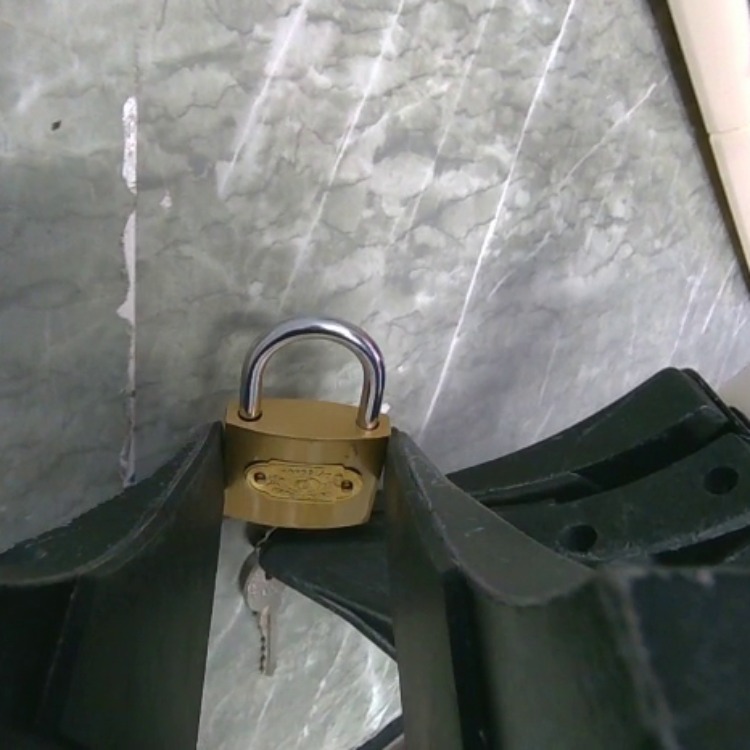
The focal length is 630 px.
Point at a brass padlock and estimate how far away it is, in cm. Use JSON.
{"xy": [306, 459], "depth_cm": 13.9}
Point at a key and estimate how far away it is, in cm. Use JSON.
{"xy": [263, 593], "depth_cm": 18.1}
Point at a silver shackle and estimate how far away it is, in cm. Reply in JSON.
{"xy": [295, 330], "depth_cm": 13.4}
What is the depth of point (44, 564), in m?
0.071
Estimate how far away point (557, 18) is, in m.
0.222
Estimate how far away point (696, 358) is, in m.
0.422
